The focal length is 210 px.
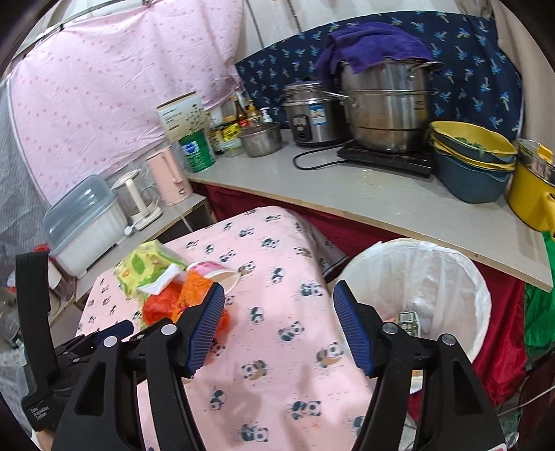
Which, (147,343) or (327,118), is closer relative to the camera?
(147,343)

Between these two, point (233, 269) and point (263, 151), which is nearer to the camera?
point (233, 269)

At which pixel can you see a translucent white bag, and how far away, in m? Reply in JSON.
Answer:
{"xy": [433, 277], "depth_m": 0.319}

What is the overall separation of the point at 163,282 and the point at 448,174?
0.619 m

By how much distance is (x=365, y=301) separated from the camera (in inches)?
15.68

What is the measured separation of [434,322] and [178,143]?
1.124 meters

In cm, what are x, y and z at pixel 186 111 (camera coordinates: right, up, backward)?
(-41.4, 54.5, -78.7)

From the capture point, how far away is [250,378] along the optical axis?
0.778ft

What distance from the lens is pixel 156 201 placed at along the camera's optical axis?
2.818 ft

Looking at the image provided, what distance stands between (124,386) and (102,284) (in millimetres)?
697

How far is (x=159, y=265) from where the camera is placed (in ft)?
1.223

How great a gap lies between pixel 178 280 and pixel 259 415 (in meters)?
0.265

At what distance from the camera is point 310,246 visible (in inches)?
17.52

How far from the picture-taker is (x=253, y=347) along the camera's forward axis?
27.5 cm

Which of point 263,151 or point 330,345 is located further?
point 263,151

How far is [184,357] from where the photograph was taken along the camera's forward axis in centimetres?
6.4

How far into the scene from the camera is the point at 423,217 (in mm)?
347

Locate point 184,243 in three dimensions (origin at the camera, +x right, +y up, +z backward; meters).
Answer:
(-0.256, -0.027, -0.542)

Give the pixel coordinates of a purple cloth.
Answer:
(375, 45)
